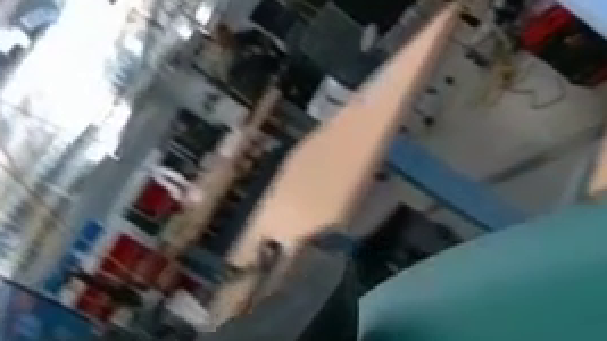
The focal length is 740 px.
From the camera, how far is pixel (7, 82)? (in cm) Number only.

524

Need the farther of pixel (223, 333) and pixel (203, 110) from the camera.

pixel (203, 110)

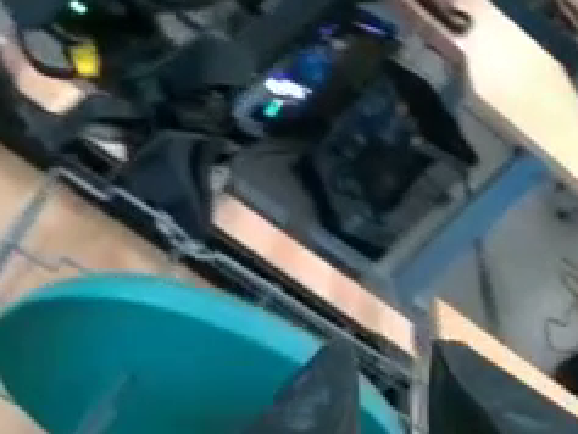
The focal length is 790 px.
From the camera, how far is pixel (535, 15)? (in cm) Number only.

480

Need the farther of pixel (567, 45) and pixel (508, 298) from the camera.

pixel (567, 45)

